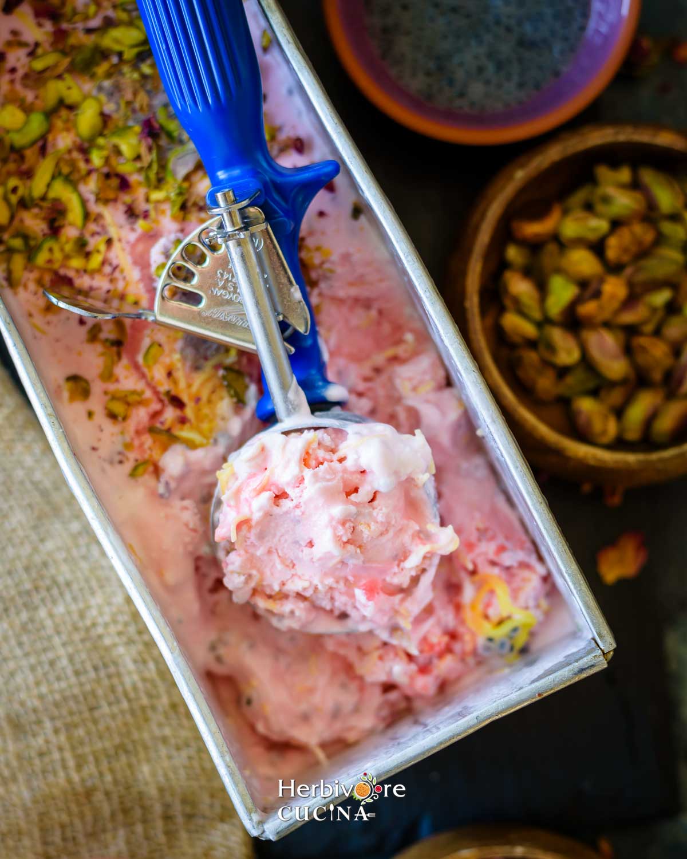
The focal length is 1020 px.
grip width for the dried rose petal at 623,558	13 millimeters
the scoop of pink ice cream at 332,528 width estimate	54 millimeters
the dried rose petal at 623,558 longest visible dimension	18 millimeters
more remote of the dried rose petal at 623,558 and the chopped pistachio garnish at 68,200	the dried rose petal
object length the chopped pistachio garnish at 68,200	14 millimeters
